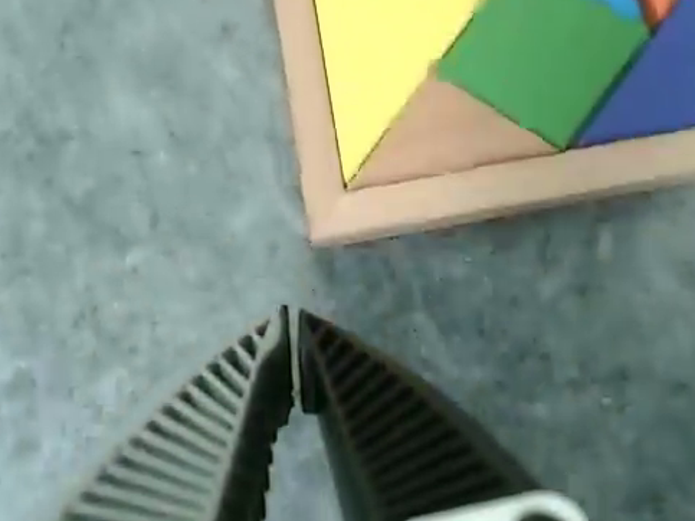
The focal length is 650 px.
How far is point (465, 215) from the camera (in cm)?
14.6
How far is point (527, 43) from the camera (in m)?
0.151
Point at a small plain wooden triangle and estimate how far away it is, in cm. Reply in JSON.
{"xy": [446, 131], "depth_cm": 15.1}
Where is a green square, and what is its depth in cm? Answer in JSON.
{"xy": [541, 49], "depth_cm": 15.1}
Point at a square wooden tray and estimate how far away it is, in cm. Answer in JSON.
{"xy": [344, 215], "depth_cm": 14.7}
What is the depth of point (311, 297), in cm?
15.4
